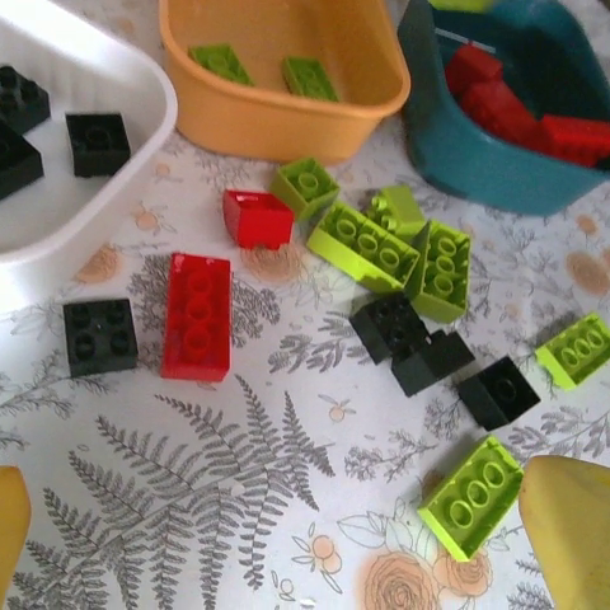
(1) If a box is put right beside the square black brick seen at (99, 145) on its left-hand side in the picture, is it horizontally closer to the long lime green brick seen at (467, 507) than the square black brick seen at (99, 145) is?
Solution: no
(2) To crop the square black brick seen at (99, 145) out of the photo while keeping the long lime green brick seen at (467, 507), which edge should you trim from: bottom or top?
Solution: top
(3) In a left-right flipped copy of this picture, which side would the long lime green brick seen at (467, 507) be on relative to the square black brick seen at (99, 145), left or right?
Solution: left
